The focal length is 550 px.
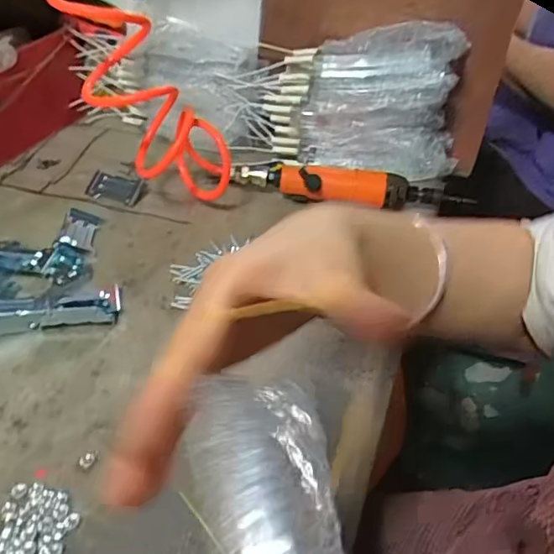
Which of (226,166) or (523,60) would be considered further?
(523,60)

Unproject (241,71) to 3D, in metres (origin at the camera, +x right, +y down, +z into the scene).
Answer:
(-0.042, -0.243, 0.652)

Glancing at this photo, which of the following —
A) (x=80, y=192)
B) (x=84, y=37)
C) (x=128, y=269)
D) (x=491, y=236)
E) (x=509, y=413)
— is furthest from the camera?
(x=509, y=413)

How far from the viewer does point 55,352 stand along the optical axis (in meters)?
0.436

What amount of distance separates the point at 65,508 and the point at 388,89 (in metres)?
0.494

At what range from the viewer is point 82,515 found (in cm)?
33.4

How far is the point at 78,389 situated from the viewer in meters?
0.409

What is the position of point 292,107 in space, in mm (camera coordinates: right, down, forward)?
(18, -199, 648)

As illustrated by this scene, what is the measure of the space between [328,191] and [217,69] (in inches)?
7.85

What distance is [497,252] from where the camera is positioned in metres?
0.368

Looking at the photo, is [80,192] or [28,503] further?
[80,192]

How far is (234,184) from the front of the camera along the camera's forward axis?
2.044 feet

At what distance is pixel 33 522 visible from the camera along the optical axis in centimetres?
32.9

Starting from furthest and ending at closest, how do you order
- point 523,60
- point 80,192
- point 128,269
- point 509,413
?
1. point 509,413
2. point 523,60
3. point 80,192
4. point 128,269

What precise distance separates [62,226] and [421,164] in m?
0.399

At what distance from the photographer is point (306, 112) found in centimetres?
63.6

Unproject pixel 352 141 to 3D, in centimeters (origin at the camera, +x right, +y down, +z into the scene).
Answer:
(8.8, -15.7, 63.9)

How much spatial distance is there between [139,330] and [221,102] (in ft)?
1.072

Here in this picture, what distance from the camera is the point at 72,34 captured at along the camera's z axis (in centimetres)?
66.8

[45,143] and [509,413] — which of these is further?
[509,413]

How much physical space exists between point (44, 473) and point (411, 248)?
0.899ft

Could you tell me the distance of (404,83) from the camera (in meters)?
0.590

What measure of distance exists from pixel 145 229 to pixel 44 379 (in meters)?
0.206
